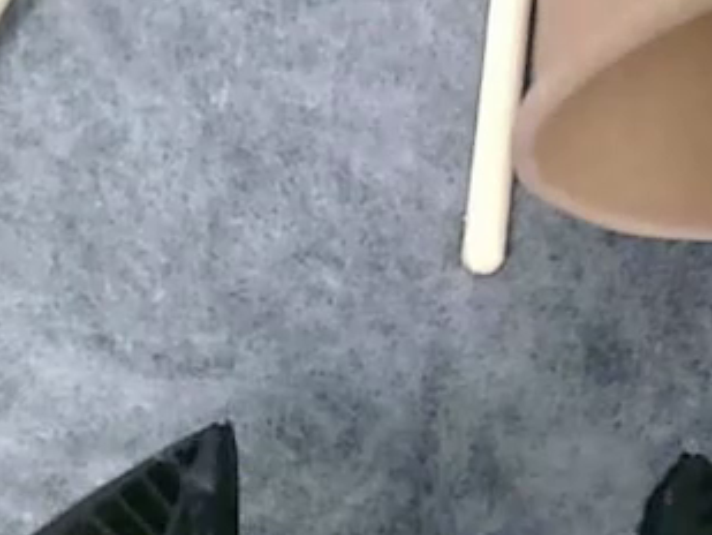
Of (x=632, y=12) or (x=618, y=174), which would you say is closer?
(x=632, y=12)

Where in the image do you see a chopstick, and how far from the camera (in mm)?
(503, 19), 145 mm

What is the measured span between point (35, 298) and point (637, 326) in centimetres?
8.1

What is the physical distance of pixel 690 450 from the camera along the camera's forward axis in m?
0.141

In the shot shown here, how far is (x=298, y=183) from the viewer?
14.1 centimetres

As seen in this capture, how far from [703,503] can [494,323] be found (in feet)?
0.118

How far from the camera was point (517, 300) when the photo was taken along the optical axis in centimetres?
14.2

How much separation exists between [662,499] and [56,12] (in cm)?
10.0

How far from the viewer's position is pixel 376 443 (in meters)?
0.138

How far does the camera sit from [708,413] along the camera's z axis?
0.142 meters

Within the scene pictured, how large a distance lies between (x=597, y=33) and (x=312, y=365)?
63 millimetres

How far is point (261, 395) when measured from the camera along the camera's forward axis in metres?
0.137

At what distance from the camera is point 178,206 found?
13.9 centimetres

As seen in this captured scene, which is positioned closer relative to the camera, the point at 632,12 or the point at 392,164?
the point at 632,12

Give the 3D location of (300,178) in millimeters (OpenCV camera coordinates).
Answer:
(-8, -12, 141)

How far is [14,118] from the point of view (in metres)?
0.138

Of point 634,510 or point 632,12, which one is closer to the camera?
point 632,12

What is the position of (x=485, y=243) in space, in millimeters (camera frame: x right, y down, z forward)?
(17, -3, 141)
